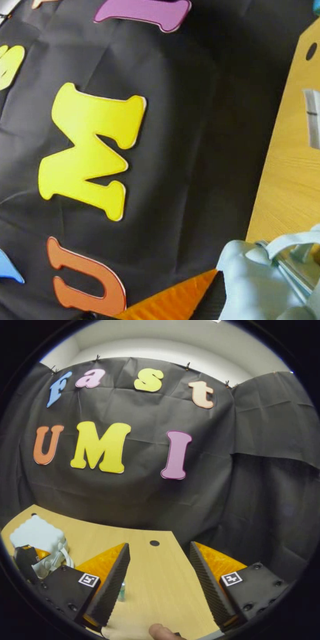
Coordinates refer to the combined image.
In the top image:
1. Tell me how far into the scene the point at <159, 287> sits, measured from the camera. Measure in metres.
0.609 metres
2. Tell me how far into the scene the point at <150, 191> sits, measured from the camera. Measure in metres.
0.623 metres
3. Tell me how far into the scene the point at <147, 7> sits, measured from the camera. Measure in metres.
0.661 metres
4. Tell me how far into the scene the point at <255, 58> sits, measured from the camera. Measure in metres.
0.611 metres
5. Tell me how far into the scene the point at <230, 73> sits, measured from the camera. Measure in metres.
0.619 metres
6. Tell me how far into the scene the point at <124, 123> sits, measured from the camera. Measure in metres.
0.647 metres
